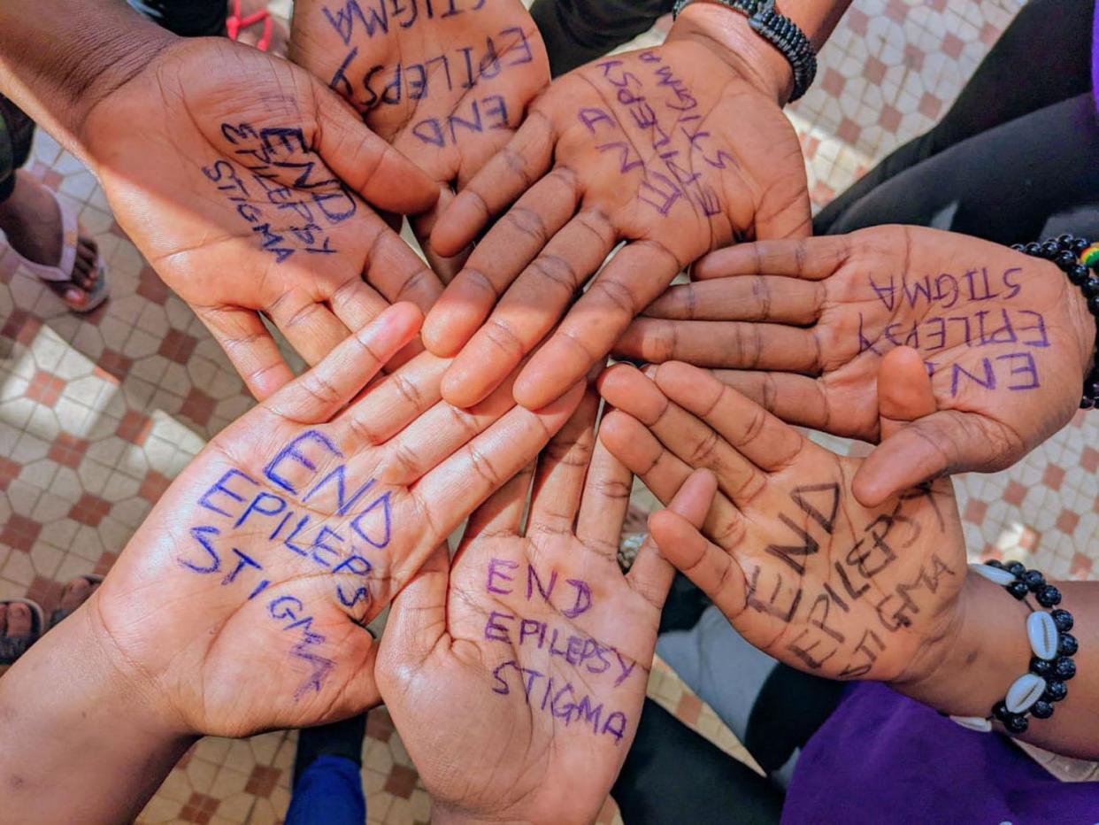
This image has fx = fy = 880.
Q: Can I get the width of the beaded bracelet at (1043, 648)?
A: It measures about 63 mm.
